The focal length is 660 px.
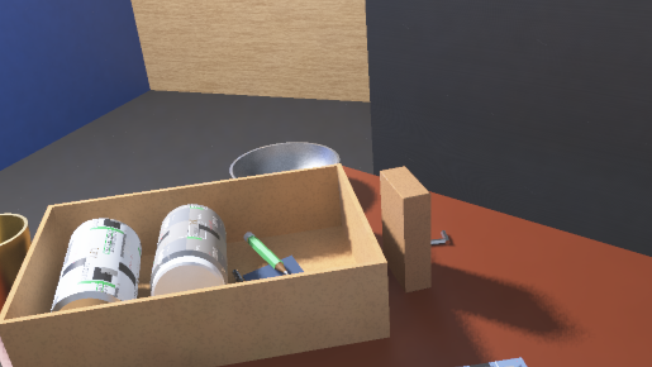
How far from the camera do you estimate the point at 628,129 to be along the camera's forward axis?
0.78 metres

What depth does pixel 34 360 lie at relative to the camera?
1.647 ft

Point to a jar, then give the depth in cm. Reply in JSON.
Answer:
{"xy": [190, 251], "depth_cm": 54.5}

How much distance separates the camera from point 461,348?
1.739 ft

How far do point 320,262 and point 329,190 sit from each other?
85 millimetres

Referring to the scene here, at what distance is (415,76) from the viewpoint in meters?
0.96

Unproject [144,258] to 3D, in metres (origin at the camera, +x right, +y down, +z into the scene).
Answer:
(-0.192, 0.080, 0.693)

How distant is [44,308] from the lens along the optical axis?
22.99 inches

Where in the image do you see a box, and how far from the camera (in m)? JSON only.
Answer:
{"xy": [407, 228], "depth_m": 0.575}

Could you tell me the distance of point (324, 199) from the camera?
0.71m

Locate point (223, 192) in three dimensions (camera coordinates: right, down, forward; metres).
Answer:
(-0.106, 0.010, 0.683)

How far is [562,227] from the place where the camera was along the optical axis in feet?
2.90

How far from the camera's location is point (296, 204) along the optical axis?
0.70m
